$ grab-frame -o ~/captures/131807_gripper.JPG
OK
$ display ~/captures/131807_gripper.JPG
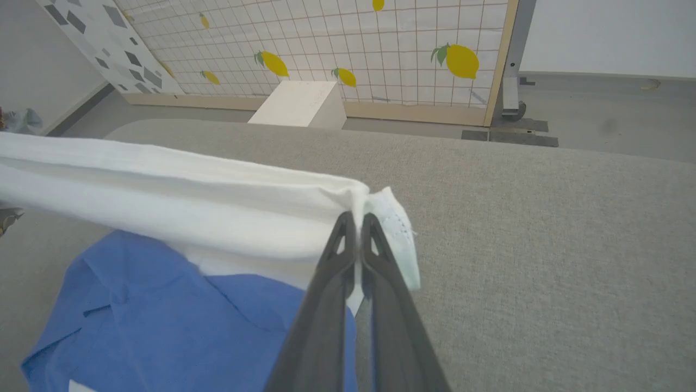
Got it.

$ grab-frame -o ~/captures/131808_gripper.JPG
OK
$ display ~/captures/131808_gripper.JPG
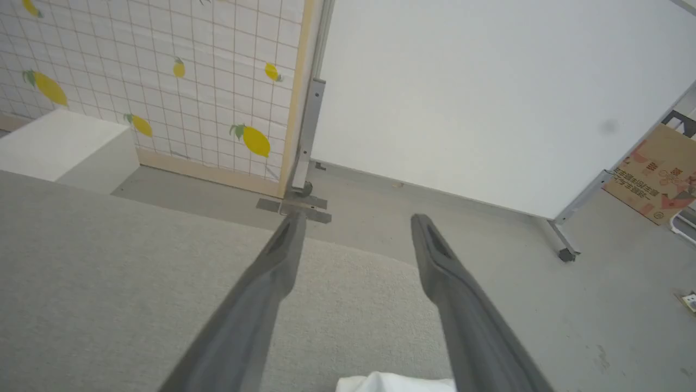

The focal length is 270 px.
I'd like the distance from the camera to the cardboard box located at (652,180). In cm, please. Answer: 152.6 cm.
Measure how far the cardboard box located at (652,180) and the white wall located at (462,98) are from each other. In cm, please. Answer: 160.0 cm.
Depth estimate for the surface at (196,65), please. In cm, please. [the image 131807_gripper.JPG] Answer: 106.8 cm.
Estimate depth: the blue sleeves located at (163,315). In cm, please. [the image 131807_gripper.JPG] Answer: 22.5 cm.
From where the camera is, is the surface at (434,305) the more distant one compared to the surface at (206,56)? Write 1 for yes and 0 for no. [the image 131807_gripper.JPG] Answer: 0
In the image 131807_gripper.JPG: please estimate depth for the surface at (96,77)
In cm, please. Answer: 167.9 cm.
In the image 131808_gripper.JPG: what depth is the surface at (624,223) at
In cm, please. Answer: 145.6 cm.
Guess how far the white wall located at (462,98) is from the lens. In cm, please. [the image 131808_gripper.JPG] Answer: 87.4 cm.
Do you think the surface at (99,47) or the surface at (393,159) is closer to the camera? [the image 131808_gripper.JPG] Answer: The surface at (99,47).
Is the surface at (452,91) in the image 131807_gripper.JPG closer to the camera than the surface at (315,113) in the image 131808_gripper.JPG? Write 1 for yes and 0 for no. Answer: 1
